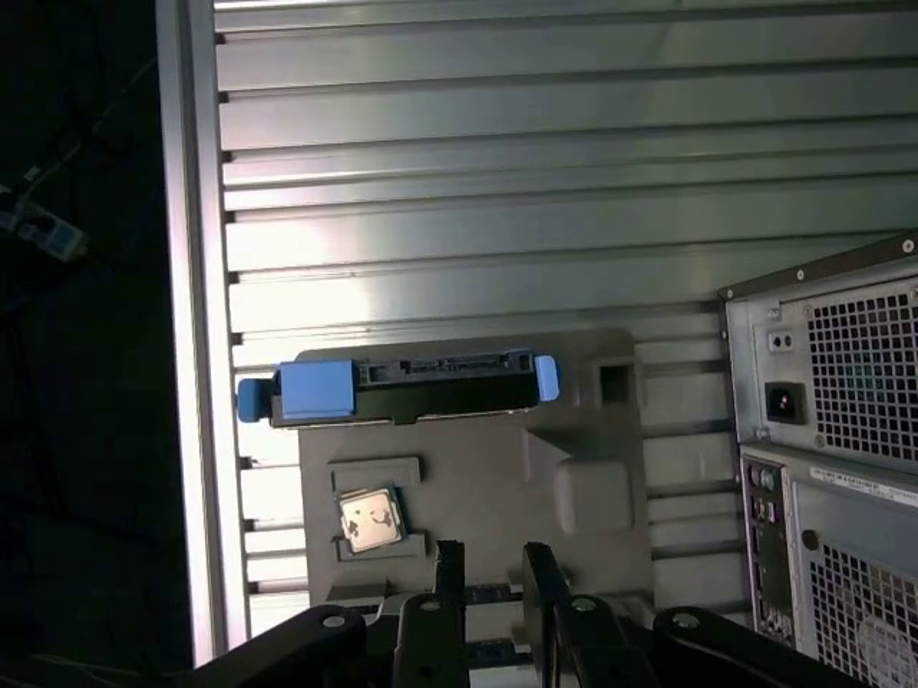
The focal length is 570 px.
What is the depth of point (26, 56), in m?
1.154
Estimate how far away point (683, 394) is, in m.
0.372
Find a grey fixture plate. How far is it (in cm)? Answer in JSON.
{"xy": [474, 480], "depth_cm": 35.8}
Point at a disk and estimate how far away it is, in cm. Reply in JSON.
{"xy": [403, 392], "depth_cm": 21.1}
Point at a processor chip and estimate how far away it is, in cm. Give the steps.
Pixel: (369, 521)
Edges: (362, 491), (377, 548)
Apparent size = √((377 − 362)² + (548 − 491)²) = 59 px
True size ≈ 3.5 cm
Distance = focal length × true size ÷ apparent size = 570 × 3.5 ÷ 59 = 33.8 cm
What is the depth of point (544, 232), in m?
0.373
